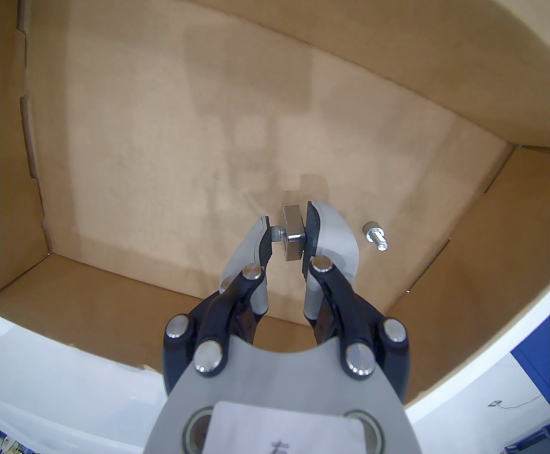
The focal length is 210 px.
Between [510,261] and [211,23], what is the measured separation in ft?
0.668

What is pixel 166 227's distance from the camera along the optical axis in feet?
0.487

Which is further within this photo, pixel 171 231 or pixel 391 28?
pixel 171 231

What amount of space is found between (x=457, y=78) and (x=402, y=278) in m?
0.140

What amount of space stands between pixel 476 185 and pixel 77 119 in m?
0.260

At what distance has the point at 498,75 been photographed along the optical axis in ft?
0.237

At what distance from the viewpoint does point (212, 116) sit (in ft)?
0.383

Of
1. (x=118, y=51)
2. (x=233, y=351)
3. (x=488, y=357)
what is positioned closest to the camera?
(x=233, y=351)

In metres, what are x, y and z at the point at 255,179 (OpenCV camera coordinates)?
(-0.016, -0.025, 0.133)

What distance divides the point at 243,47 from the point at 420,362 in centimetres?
22.7

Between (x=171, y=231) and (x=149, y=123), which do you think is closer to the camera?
(x=149, y=123)

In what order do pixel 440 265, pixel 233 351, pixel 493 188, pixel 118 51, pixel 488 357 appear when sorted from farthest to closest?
1. pixel 488 357
2. pixel 440 265
3. pixel 493 188
4. pixel 118 51
5. pixel 233 351

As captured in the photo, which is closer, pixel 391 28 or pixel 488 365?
pixel 391 28

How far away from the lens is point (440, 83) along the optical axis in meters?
0.095

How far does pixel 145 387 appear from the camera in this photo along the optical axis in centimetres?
28.0

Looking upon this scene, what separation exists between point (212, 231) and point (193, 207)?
22mm

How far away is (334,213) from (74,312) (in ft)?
0.639

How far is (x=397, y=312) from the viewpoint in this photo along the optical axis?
17.3cm

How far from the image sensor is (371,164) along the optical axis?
129mm

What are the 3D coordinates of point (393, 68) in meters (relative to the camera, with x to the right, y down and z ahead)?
(0.055, -0.073, 0.097)

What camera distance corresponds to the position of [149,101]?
113 mm

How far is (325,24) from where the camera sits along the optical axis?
0.274ft

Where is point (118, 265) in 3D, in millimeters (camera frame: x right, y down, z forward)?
(-136, 40, 164)
